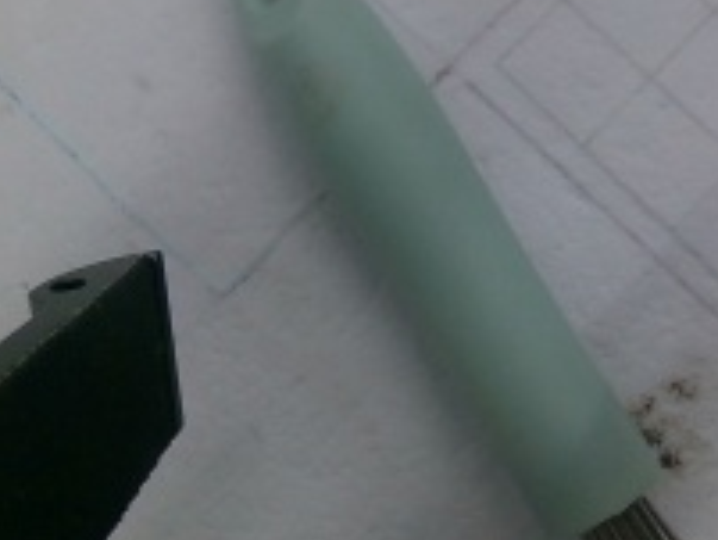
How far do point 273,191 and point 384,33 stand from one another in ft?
0.119

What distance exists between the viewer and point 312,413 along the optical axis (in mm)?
146

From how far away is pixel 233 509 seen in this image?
0.147 metres

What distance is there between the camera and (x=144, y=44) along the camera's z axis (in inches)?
6.19

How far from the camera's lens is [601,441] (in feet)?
0.407

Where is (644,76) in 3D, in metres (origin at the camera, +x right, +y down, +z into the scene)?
(0.056, -0.038, 0.144)

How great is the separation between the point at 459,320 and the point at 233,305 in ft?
0.146

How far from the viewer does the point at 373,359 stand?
146mm

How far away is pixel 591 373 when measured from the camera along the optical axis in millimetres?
129

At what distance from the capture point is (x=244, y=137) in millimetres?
153

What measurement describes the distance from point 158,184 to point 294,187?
2.6 centimetres

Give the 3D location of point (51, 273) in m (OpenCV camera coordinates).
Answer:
(-0.057, 0.000, 0.155)

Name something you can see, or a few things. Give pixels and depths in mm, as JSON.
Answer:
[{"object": "handle", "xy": [444, 227], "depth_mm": 131}]

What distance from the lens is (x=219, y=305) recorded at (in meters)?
0.151

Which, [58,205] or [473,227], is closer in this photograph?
[473,227]
